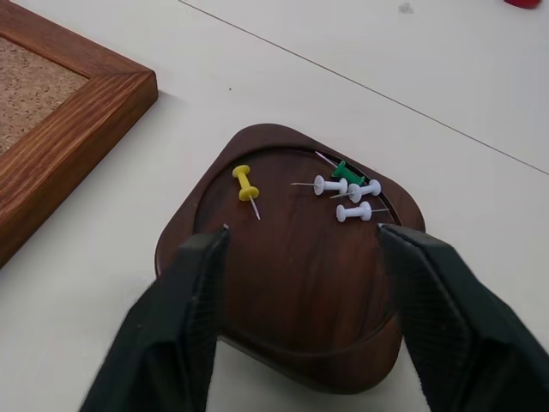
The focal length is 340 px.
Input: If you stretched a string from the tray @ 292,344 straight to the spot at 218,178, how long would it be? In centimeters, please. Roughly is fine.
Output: Around 8 centimeters.
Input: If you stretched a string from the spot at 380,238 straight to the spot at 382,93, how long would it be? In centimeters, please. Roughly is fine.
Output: Around 15 centimeters.
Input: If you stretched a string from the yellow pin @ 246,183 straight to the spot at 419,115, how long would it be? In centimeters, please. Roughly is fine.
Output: Around 13 centimeters.
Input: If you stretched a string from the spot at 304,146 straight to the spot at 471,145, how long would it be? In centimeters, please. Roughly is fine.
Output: Around 12 centimeters.
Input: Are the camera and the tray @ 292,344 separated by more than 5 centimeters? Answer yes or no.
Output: yes
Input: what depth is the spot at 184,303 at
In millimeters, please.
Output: About 65 millimeters from the camera.
